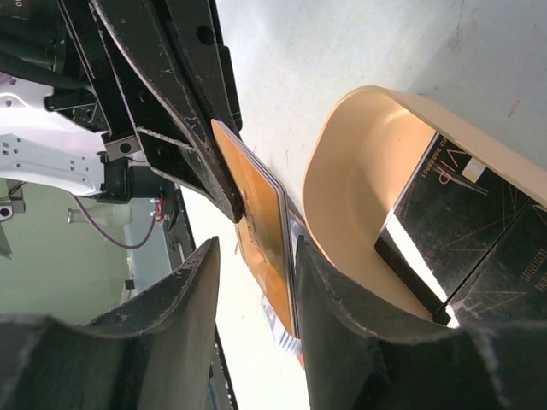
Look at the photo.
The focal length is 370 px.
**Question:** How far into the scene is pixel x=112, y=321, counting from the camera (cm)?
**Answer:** 7.0 centimeters.

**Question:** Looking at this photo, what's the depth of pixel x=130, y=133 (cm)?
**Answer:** 19.7 centimeters.

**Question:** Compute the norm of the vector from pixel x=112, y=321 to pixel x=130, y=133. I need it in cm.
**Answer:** 14.8 centimeters.

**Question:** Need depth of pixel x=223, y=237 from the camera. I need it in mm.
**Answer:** 481 millimeters.

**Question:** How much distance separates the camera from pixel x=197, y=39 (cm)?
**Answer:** 15.6 centimeters.

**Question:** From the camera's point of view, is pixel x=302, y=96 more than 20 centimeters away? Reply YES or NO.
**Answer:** YES.

